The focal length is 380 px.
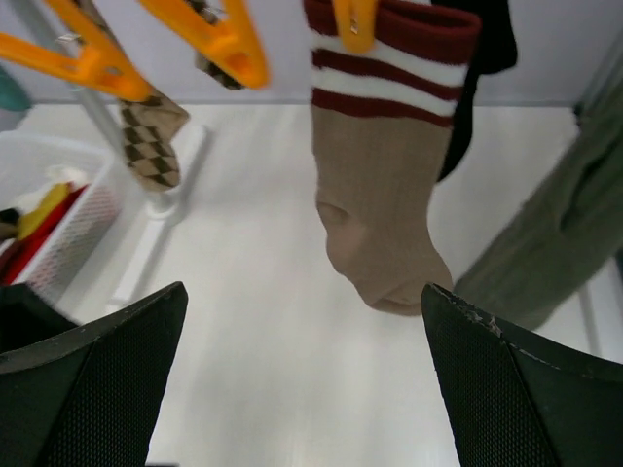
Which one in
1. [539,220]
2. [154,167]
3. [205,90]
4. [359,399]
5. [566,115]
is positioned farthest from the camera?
[205,90]

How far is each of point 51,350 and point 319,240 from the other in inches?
19.47

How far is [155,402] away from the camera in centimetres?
12.0

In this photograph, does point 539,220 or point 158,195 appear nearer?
point 539,220

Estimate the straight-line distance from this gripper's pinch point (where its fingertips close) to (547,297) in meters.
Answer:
0.242

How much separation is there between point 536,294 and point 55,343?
12.74 inches

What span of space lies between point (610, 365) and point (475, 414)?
38 millimetres

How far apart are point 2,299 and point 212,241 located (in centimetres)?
36.5

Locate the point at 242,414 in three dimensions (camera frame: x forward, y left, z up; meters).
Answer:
(0.455, 0.082, -0.214)

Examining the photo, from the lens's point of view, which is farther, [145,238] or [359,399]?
[145,238]

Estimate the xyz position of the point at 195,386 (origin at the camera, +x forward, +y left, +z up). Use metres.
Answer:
(0.479, 0.147, -0.190)

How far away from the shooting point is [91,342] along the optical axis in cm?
8.8

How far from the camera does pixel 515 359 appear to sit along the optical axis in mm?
83

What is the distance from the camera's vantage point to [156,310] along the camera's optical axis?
0.398 ft

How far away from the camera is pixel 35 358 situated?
0.078 metres

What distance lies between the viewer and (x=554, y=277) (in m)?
0.277

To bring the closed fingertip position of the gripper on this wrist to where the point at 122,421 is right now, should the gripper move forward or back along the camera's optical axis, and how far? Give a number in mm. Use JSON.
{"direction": "back", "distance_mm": 49}

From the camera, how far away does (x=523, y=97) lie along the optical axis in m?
0.682

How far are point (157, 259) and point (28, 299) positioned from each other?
348mm

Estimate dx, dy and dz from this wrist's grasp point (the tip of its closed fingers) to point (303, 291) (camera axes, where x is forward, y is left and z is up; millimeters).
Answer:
(383, 8, -56)

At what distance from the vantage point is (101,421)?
3.55 inches

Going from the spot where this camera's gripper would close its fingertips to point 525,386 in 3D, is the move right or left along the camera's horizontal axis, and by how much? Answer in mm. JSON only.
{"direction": "right", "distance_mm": 48}

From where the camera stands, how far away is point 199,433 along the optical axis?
0.449m

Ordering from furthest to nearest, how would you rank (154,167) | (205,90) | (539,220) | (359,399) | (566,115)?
(205,90), (566,115), (154,167), (359,399), (539,220)

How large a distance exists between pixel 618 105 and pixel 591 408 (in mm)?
199

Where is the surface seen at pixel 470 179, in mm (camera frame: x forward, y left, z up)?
(600, -251, 90)

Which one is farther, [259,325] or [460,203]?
[460,203]
